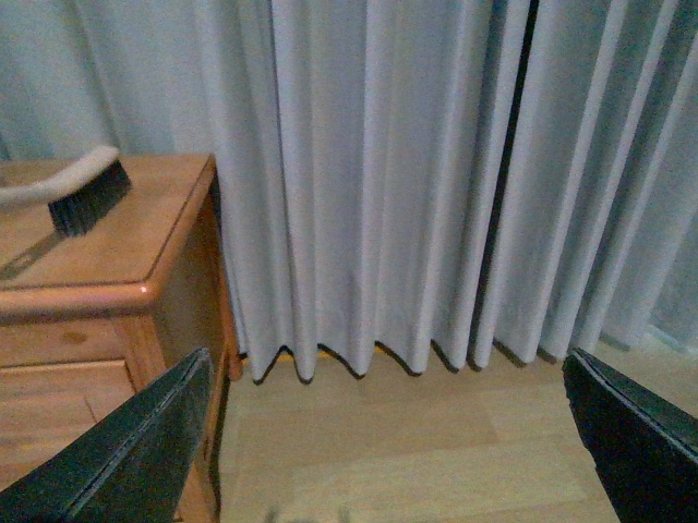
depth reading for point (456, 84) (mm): 664
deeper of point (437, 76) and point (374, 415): point (374, 415)
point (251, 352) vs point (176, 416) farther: point (251, 352)
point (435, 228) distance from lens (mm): 787
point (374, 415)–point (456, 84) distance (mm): 653
